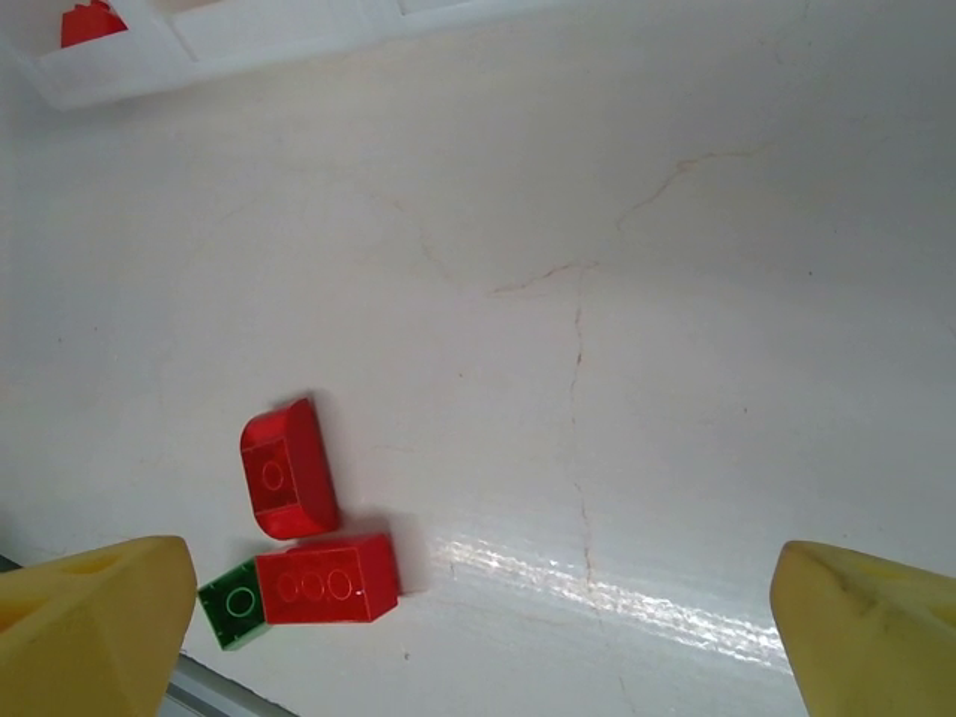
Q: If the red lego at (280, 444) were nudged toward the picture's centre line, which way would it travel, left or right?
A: Right
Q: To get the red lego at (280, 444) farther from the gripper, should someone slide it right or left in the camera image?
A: Left
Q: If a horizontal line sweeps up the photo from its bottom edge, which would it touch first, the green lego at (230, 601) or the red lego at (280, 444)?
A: The green lego
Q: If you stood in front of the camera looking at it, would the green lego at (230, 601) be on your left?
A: No
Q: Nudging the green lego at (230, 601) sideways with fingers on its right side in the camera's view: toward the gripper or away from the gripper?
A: Away from the gripper
